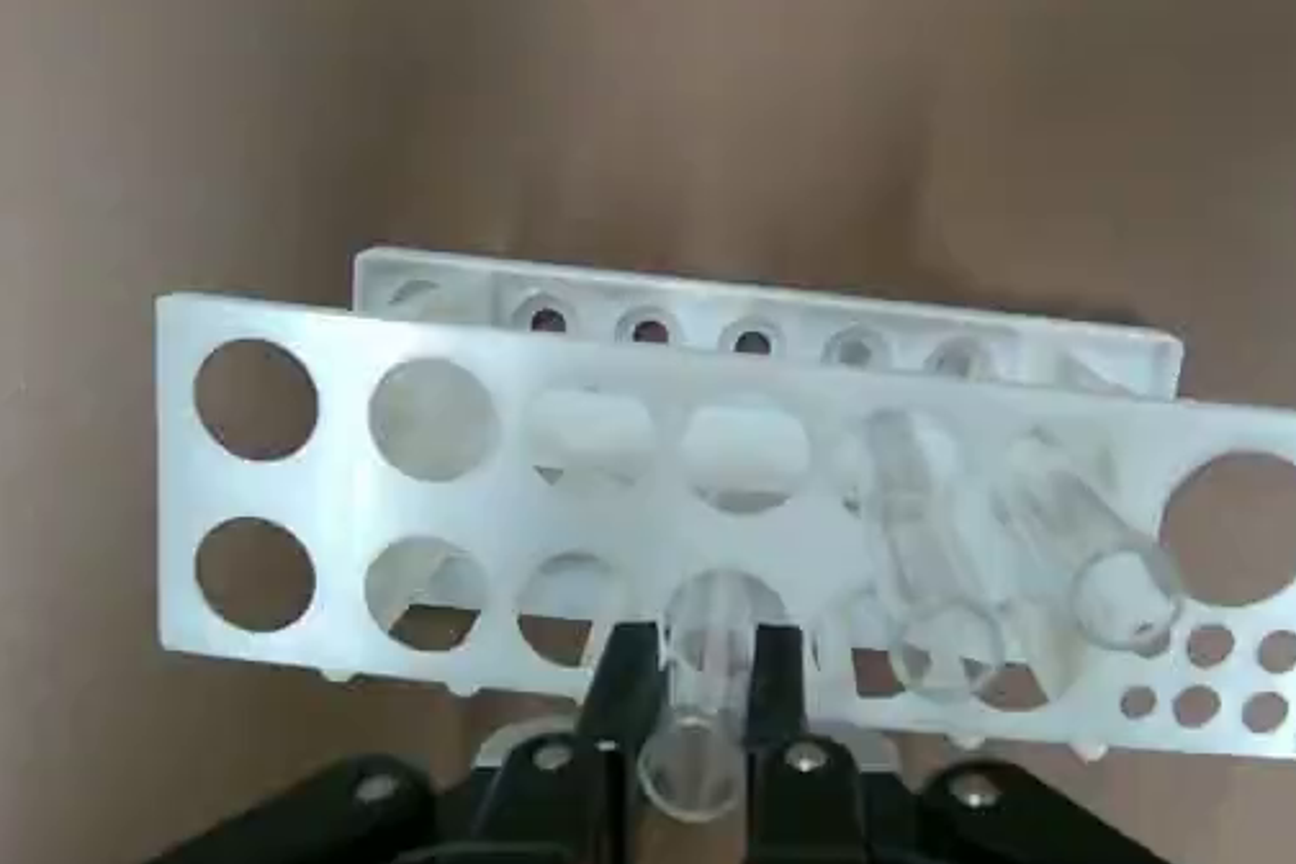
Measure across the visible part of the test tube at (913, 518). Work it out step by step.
True span ≈ 5.4 cm
Edge pixels: (887, 412), (959, 699)
Apparent span = √((959 - 887)² + (699 - 412)²) = 296 px
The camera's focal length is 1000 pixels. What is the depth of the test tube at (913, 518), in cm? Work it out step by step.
Depth = focal length · true span / apparent span = 1000 · 5.4 / 296 = 18.2 cm
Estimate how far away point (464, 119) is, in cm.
26.0
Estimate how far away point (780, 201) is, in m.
0.264
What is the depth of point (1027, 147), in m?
0.261
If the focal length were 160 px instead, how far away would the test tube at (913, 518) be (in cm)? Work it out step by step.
Depth = focal length · true span / apparent span = 160 · 5.4 / 296 = 2.9 cm
